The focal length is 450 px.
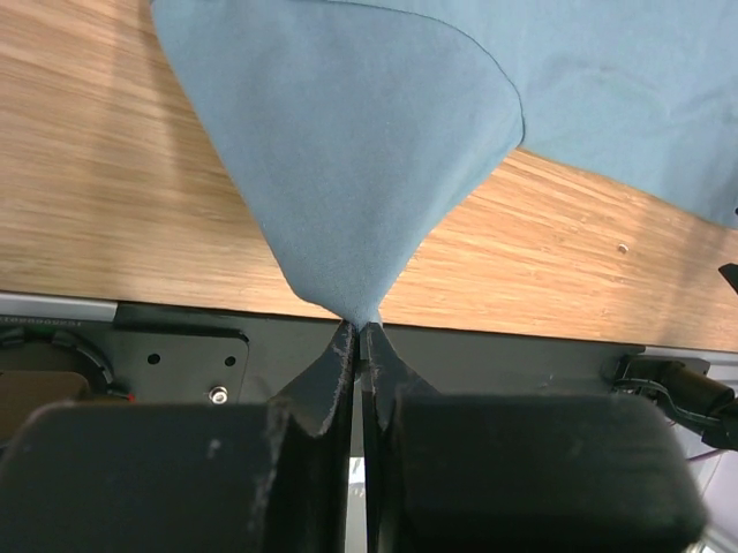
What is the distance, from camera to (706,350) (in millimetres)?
582

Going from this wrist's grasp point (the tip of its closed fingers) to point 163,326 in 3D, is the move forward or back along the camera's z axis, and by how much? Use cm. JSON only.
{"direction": "forward", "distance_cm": 8.8}

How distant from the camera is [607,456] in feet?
0.105

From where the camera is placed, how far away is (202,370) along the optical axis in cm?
25.4

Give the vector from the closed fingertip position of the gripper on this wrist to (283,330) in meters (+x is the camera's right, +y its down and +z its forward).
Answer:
(-0.050, 0.013, 0.128)

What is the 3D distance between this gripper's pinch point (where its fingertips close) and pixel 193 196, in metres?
0.133

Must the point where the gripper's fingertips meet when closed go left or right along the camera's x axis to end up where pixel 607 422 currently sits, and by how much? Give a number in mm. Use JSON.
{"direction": "right", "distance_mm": 21}

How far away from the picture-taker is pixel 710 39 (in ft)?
1.271

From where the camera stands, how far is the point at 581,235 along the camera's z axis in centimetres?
38.8

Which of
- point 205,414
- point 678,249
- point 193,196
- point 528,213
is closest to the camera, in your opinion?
point 205,414

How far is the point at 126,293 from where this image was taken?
229 millimetres

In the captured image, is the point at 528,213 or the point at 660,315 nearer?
the point at 528,213

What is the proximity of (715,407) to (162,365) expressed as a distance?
1.728 ft

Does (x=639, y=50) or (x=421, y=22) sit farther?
(x=639, y=50)

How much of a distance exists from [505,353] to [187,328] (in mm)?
258

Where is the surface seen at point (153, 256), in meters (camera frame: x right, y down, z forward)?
(-0.110, -0.012, 0.230)

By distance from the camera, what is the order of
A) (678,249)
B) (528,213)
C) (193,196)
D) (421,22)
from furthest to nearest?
(678,249) > (528,213) > (421,22) > (193,196)

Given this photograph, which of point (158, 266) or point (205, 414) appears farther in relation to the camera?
point (158, 266)

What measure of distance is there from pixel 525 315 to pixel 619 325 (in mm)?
148

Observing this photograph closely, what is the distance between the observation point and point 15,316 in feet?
0.686

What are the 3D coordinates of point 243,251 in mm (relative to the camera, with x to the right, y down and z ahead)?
(-70, -15, 252)

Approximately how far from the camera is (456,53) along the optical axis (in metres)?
0.278

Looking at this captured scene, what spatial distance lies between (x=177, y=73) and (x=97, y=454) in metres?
0.214

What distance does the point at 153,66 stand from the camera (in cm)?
20.5

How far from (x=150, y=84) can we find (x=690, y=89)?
43.5cm

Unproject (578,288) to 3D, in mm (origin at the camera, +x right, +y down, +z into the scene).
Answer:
(189, 9, 409)

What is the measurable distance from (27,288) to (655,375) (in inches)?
22.69
